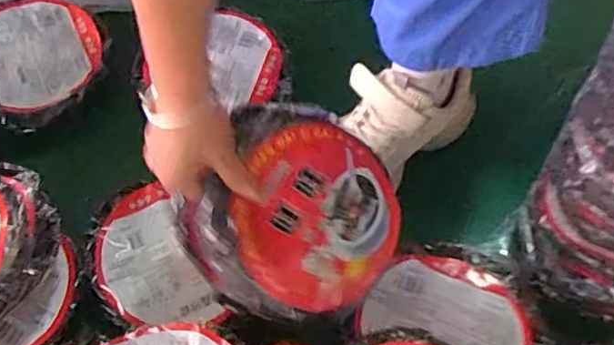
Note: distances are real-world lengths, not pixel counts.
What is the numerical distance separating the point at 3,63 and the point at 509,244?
0.57 meters

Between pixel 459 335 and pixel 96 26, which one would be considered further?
pixel 96 26

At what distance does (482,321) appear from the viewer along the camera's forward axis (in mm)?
556

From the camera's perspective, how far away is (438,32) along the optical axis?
54.6cm

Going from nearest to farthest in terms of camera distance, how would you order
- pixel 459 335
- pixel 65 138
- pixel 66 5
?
pixel 459 335
pixel 65 138
pixel 66 5

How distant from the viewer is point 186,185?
434 millimetres

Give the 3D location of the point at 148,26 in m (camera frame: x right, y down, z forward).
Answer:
(-0.094, -0.086, 0.359)

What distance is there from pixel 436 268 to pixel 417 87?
0.17 metres

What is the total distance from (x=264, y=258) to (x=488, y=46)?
11.27 inches

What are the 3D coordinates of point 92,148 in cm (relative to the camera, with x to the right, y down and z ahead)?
(-23.9, -2.6, 66.2)

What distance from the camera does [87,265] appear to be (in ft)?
1.81

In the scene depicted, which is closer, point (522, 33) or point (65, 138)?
point (522, 33)

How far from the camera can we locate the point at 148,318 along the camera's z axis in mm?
534

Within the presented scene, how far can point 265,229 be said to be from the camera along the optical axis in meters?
0.46

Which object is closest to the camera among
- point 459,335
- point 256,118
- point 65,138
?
point 256,118

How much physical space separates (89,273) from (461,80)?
42.2 centimetres

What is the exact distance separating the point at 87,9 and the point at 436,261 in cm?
48.8

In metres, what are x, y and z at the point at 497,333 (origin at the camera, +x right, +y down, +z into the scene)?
(0.169, 0.144, 0.550)

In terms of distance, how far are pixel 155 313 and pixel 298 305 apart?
0.509ft

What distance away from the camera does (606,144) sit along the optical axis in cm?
49.7

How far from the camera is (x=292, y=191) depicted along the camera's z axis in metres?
0.47

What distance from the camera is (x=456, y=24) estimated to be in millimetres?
541

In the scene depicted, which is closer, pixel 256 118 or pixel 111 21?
pixel 256 118
